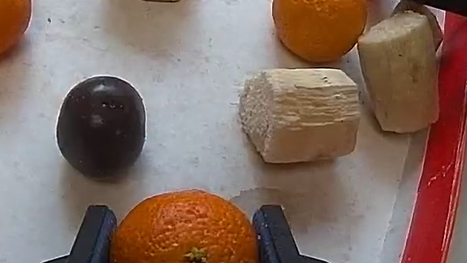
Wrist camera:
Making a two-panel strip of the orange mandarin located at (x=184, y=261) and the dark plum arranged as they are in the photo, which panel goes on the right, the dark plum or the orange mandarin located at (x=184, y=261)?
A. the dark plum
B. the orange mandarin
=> B
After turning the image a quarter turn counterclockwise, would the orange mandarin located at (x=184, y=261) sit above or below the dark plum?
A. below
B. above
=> B
